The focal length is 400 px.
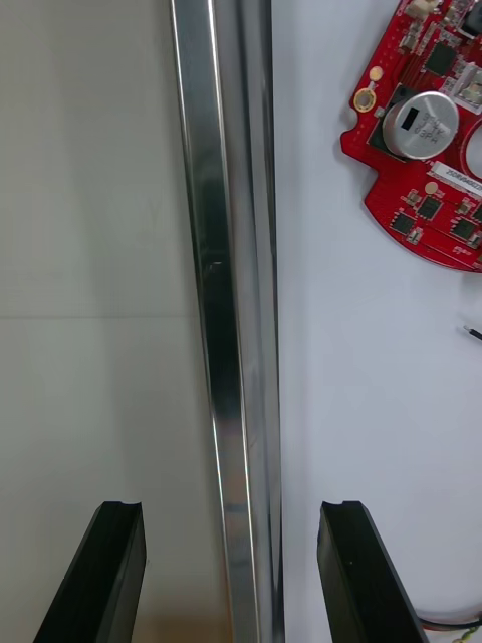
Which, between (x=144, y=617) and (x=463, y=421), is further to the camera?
(x=144, y=617)

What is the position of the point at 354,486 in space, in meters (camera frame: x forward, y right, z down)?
(0.161, 0.050, 0.068)

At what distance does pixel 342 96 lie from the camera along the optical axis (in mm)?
118

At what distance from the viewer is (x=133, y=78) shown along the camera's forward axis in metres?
0.124

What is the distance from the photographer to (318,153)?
0.407 ft

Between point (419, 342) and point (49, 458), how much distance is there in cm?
15.9

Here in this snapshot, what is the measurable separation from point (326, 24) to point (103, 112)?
0.073 metres

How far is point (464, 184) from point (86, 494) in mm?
190

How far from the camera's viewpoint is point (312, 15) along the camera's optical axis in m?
0.113

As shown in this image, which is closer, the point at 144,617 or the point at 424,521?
the point at 424,521

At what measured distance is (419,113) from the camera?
3.90 inches

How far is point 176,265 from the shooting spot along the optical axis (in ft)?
0.466

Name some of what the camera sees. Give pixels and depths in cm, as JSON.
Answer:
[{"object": "board", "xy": [431, 152], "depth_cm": 10.3}]

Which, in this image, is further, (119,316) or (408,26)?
(119,316)

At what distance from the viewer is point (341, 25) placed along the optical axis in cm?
11.3

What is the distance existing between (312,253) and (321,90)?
0.049 m

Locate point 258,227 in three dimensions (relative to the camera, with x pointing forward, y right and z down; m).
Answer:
(0.121, 0.008, -0.028)

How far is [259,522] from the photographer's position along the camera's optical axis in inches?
5.56
